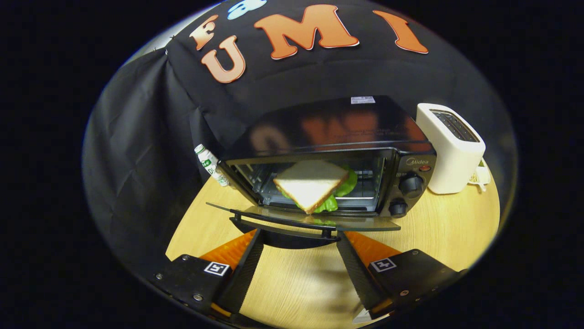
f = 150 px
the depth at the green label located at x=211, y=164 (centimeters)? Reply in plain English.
The distance between the lens and the green label located at x=211, y=164 is 40.9 cm.
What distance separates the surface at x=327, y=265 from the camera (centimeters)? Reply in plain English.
Seen from the camera, the surface at x=327, y=265 lies at a depth of 20.5 cm.
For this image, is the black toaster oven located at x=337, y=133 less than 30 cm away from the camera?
Yes.
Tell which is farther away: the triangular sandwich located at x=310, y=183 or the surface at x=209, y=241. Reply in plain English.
Comparing the surface at x=209, y=241 and the triangular sandwich located at x=310, y=183, the more distant object is the surface at x=209, y=241.
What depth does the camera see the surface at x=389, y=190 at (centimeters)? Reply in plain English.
From the viewpoint of this photo, the surface at x=389, y=190 is 16.6 cm away.
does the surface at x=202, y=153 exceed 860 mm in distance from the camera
No.
